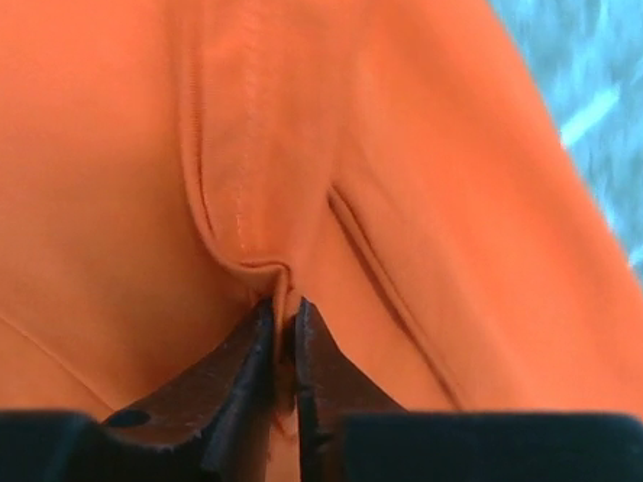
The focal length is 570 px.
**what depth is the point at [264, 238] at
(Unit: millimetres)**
About 141 millimetres

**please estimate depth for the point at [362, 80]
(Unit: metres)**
About 0.144 metres

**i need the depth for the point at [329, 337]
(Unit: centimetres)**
About 11.5 centimetres

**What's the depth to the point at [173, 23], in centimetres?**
About 12.4 centimetres

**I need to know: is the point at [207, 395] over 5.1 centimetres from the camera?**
Yes

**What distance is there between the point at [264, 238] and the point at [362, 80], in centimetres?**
About 4.7 centimetres

